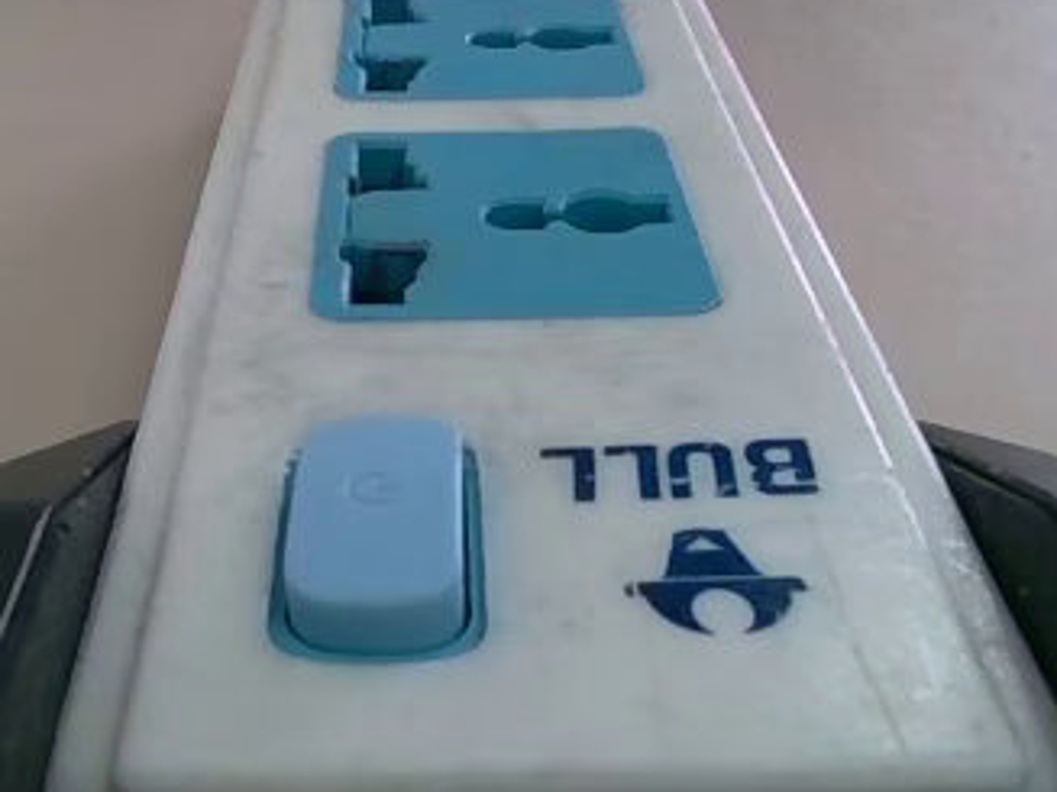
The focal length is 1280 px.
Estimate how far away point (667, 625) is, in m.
0.07
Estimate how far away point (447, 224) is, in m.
0.11
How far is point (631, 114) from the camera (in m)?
0.13
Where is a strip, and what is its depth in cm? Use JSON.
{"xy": [534, 434], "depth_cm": 8.6}
